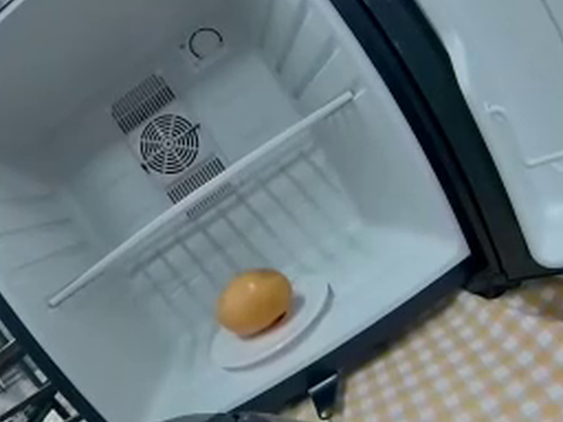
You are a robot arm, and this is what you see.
the food width: 8.5cm
